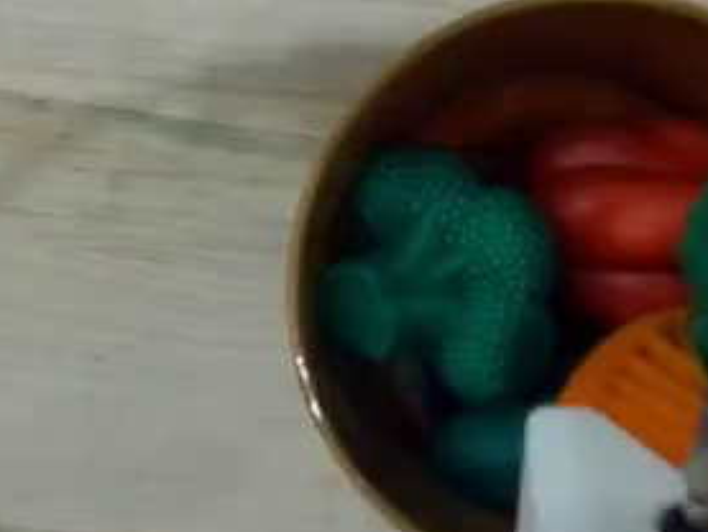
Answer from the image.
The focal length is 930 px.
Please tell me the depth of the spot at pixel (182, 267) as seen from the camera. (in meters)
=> 0.311
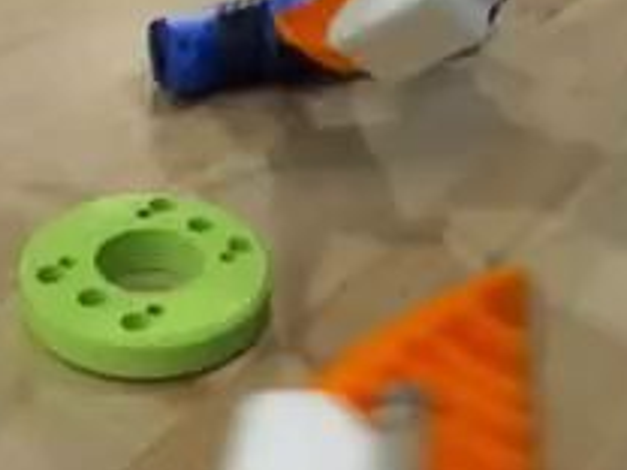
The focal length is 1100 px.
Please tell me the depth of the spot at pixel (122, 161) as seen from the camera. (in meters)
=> 0.500
